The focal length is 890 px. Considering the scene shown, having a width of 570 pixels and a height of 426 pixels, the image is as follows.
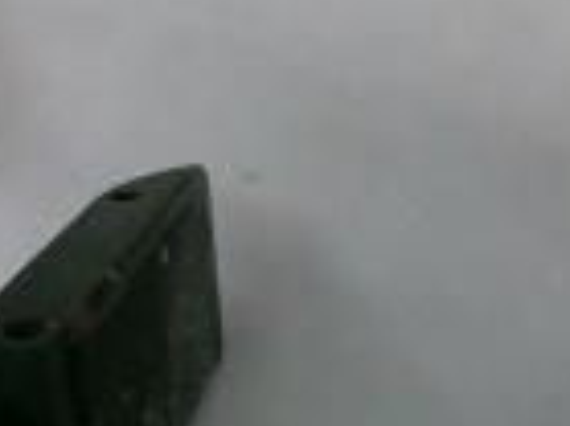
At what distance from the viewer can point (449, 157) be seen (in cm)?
11.3

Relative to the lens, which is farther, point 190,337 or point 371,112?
point 371,112

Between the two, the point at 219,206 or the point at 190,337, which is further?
the point at 219,206

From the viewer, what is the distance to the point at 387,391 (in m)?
0.101

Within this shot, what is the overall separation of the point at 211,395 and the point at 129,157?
0.113ft

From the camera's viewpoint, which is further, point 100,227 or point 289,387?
point 289,387

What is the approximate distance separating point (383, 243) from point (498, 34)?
35mm

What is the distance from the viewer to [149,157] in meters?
0.120

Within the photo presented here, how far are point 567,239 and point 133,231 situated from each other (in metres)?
0.053

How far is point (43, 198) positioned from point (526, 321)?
2.47 inches

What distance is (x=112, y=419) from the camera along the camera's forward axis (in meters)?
0.072

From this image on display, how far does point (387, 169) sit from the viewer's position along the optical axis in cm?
11.4

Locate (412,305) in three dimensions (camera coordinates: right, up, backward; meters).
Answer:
(0.015, -0.011, -0.105)

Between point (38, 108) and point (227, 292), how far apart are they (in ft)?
0.128

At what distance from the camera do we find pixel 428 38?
0.122 meters

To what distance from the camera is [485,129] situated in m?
0.114

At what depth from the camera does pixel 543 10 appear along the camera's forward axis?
0.121 meters

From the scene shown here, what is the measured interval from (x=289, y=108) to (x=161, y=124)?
0.055 feet

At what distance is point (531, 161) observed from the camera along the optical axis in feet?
0.363

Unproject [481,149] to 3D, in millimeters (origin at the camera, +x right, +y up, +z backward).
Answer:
(25, 8, -113)

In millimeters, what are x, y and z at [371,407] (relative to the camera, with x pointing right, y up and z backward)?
(10, -22, -100)
